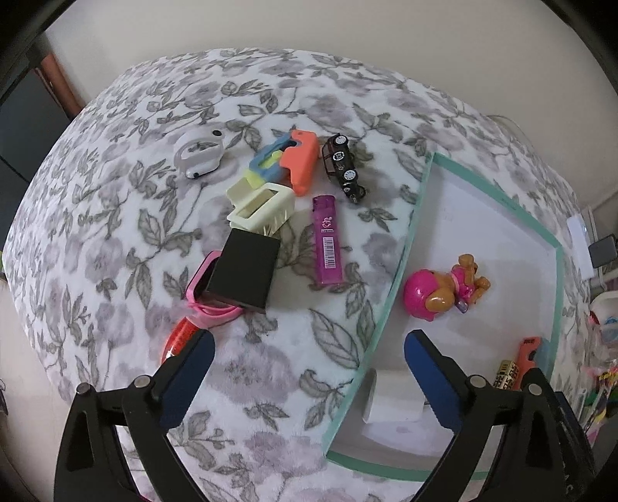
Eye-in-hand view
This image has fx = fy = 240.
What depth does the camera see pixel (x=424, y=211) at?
0.212 meters
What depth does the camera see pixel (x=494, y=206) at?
0.211 meters
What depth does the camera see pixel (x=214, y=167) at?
0.223 meters
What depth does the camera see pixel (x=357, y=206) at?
0.215 meters
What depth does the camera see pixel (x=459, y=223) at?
0.209 meters
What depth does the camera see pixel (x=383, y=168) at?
0.229 meters
